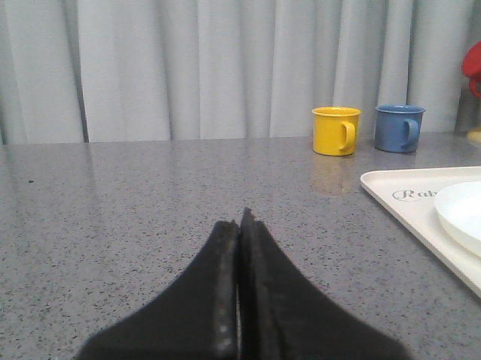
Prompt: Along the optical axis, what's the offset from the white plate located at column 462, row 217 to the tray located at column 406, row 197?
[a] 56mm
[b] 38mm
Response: a

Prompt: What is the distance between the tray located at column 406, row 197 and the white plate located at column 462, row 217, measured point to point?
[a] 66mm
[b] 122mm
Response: a

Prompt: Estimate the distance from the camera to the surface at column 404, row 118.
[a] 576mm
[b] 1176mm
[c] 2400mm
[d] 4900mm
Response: a

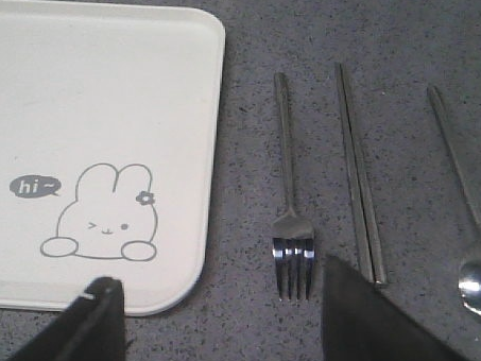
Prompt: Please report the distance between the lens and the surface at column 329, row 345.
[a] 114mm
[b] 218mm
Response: a

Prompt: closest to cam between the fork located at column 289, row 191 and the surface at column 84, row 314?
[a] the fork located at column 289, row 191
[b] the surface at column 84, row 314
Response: b

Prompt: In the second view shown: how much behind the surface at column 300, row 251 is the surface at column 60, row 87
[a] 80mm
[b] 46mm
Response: a

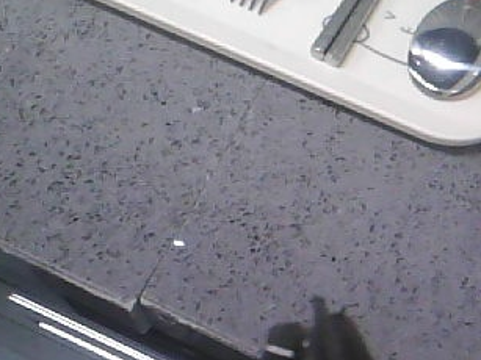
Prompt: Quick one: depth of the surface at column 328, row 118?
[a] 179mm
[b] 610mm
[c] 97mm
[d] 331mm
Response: d

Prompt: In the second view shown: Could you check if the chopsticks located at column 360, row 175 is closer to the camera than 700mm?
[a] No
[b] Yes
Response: b

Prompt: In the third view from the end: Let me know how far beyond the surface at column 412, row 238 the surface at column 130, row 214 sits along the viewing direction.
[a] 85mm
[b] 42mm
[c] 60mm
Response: c

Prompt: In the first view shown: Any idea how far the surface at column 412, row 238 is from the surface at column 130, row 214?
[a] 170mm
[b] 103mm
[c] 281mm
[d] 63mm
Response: c

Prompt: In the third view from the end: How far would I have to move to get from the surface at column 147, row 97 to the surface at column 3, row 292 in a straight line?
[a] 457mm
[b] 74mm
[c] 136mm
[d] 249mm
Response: a

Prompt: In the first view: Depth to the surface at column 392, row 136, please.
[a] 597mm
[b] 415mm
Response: a

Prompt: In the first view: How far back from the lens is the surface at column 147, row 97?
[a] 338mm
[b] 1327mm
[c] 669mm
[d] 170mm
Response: c

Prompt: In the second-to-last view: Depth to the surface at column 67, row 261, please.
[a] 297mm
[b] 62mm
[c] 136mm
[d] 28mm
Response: a

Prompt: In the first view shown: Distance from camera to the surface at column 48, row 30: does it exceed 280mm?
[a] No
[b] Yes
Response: b

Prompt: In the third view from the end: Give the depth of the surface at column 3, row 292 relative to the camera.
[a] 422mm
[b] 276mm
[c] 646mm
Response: b

